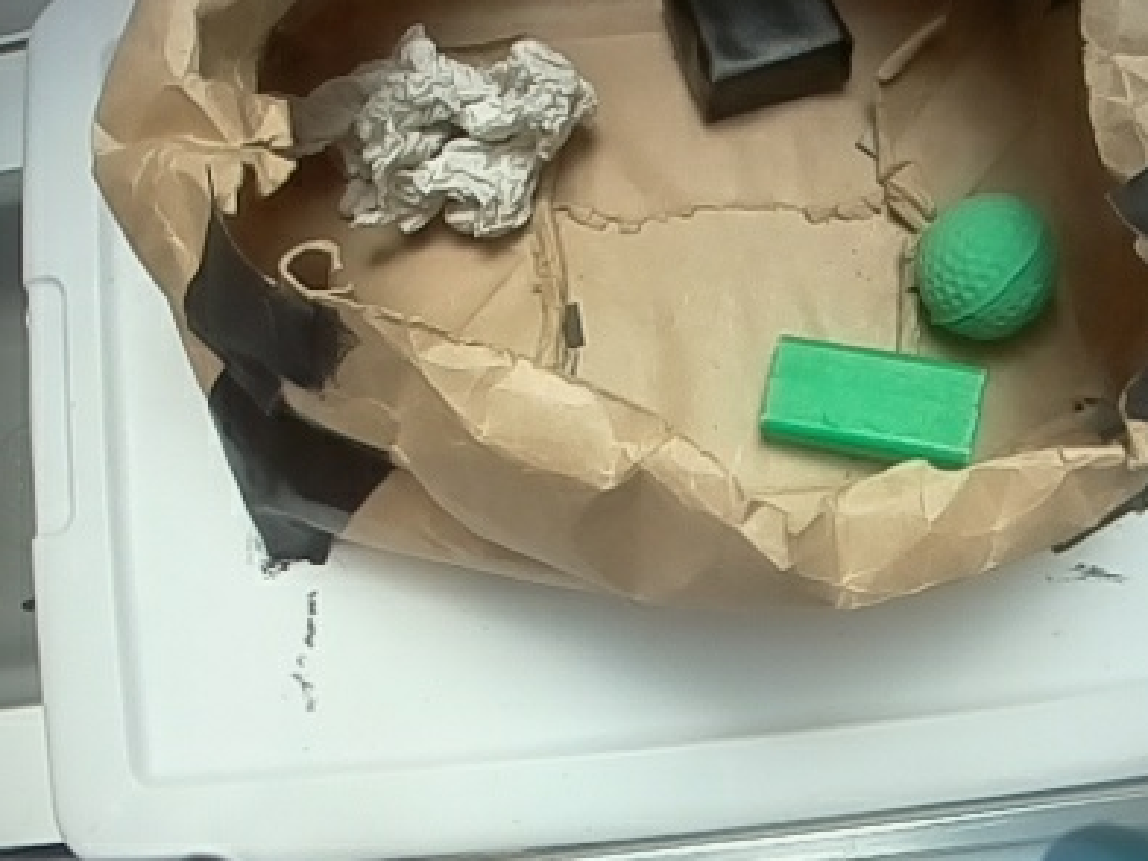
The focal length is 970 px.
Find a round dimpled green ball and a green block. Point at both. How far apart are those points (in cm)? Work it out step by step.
Round dimpled green ball: pixel (985, 253), depth ≈ 27.1 cm
Green block: pixel (841, 399), depth ≈ 28.5 cm
Difference in the image plane ≈ 5.6 cm
Depth difference = 28.5 - 27.1 = 1.4 cm
Total distance = √(difference in the image plane² + depth difference²) = √(5.6² + 1.4²) = 5.8 cm
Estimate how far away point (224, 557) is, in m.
0.302
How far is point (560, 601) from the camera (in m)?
0.296
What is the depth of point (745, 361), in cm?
30.3
